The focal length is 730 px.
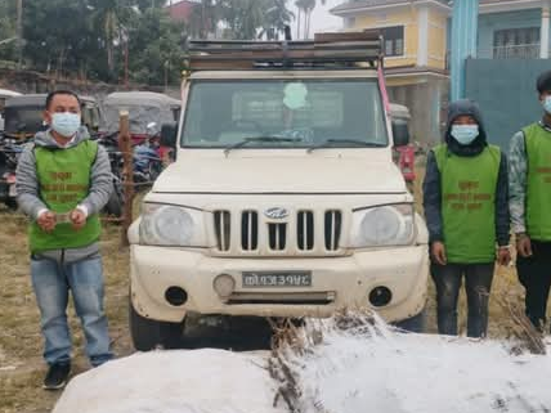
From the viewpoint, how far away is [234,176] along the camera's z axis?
4208mm

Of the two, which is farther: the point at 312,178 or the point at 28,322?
the point at 28,322

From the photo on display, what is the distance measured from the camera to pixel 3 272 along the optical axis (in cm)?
719

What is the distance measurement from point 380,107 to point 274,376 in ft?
10.9

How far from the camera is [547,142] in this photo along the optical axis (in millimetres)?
3849

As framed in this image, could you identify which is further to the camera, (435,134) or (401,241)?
(435,134)

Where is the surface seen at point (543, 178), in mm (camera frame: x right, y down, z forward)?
(1420, -150, 3849)

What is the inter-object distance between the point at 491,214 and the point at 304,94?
172cm

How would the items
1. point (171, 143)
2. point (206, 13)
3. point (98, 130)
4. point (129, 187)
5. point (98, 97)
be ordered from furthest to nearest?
point (206, 13) > point (98, 97) > point (98, 130) > point (129, 187) > point (171, 143)

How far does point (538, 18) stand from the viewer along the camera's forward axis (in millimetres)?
27727

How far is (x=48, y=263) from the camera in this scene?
403 cm

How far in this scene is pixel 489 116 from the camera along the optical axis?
1798 centimetres

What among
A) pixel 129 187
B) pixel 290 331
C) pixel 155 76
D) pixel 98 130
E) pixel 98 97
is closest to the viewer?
pixel 290 331

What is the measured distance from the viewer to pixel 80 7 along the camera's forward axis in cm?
3247

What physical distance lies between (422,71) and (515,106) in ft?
35.7

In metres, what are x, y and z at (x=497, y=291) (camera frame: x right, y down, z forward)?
(1.91, 0.73, 6.29)

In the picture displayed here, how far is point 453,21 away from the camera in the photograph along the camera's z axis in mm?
17630

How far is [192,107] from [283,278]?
1854 millimetres

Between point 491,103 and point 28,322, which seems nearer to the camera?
point 28,322

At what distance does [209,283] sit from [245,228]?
346 millimetres

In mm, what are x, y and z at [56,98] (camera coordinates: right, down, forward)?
(-1202, -593, 4048)

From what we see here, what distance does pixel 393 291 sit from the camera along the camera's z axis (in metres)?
3.88

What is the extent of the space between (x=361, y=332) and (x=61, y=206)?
2296mm
